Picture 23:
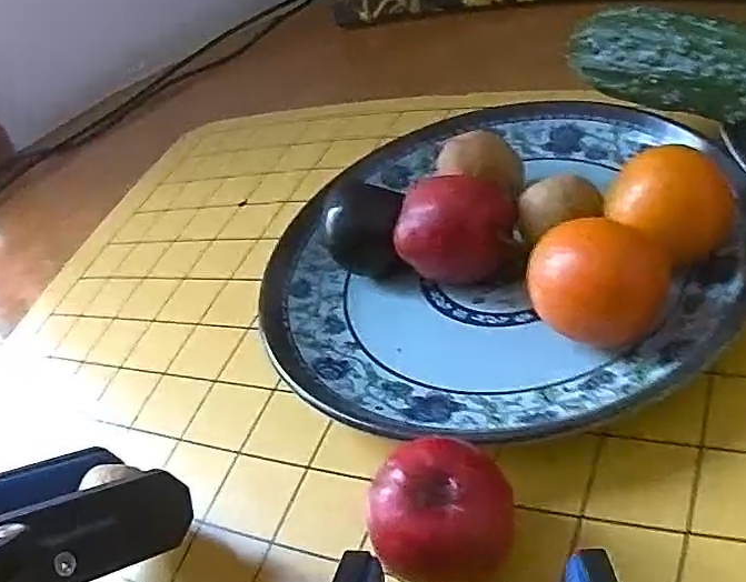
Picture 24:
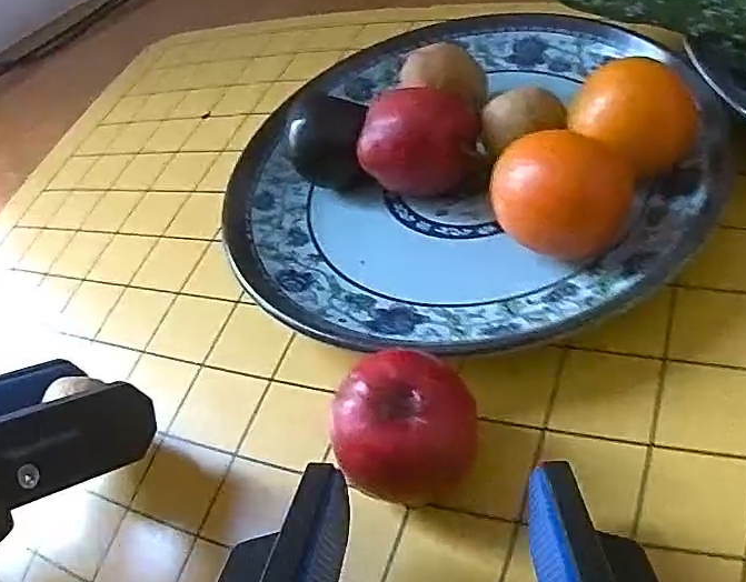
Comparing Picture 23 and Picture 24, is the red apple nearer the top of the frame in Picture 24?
Yes
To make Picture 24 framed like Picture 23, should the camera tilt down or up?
Up
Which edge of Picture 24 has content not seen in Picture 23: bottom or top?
Bottom
